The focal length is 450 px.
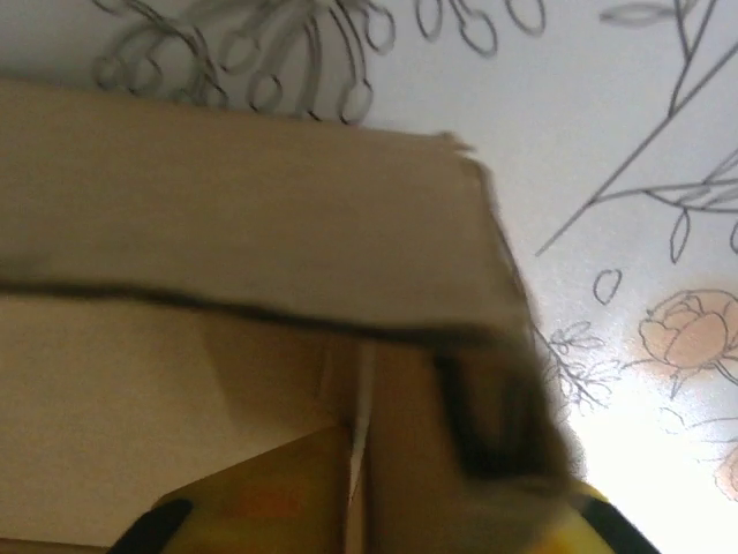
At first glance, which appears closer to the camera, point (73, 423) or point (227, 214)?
point (227, 214)

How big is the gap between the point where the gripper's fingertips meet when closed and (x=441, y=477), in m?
0.03

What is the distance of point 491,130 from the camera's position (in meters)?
0.06

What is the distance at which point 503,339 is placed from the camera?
0.251 ft

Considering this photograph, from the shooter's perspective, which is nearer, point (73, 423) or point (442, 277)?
point (442, 277)

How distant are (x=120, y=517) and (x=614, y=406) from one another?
12.9cm

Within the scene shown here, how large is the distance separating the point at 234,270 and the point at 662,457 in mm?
99

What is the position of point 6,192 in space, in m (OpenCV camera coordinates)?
(-0.050, -0.011, 0.060)

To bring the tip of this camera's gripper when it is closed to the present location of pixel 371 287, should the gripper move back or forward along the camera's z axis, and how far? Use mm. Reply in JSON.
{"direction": "back", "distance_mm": 23}

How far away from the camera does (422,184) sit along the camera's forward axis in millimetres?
61

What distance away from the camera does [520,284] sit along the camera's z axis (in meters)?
0.07

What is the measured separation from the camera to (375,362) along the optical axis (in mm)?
80

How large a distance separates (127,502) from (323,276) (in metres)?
0.10

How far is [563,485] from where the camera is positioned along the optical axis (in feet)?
0.22

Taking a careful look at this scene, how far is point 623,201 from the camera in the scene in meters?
0.06

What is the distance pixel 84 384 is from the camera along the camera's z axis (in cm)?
8.7

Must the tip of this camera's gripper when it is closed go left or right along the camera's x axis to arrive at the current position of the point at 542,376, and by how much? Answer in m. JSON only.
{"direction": "right", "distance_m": 0.030}

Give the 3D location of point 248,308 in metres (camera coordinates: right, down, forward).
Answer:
(-0.019, 0.005, 0.071)

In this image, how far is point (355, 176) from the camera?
0.06 m

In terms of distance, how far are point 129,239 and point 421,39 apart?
0.05 meters

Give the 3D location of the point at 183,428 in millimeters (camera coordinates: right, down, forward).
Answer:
(-40, 32, 95)

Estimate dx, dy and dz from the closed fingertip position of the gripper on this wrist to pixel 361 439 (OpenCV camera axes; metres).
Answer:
(-0.003, -0.002, 0.000)

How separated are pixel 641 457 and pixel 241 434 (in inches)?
3.45

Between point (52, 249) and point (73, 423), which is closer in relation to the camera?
point (52, 249)

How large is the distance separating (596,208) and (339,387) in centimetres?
5.3
